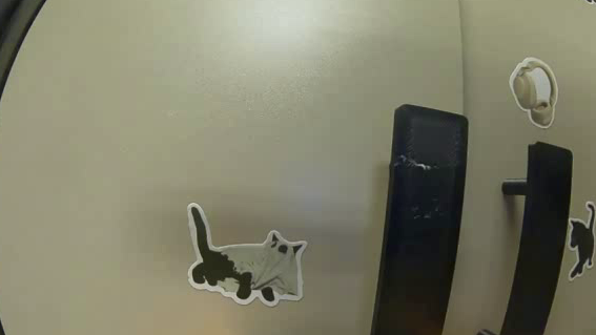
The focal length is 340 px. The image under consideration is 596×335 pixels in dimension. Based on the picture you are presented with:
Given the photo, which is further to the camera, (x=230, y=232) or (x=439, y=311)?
(x=230, y=232)

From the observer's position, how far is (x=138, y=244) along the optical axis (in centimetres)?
12.6

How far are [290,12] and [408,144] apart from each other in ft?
0.295

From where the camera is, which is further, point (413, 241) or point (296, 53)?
point (296, 53)

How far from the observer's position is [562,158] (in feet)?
0.350

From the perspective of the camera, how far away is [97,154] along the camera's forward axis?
0.421 ft

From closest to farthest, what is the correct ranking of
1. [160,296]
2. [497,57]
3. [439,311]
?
[439,311] → [160,296] → [497,57]

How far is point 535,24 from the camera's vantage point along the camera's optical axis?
0.153 m

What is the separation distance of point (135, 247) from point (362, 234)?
9.5 centimetres

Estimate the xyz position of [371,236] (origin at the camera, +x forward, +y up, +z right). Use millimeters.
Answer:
(131, -32, 30)

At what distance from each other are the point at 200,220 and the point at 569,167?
0.505 ft

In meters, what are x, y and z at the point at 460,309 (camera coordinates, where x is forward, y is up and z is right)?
(0.131, -0.075, 0.076)

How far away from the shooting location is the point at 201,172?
13.0cm

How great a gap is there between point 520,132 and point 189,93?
0.517 feet

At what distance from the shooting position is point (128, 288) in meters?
0.123

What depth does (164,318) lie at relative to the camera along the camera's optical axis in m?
0.123

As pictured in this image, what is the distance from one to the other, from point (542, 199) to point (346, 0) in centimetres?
13.2

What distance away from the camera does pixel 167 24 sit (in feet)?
0.444

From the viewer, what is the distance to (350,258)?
0.129 meters

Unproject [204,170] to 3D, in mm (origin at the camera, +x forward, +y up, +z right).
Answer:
(130, -1, -37)

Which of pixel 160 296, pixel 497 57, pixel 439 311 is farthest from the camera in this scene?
pixel 497 57

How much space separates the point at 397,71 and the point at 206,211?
105 mm
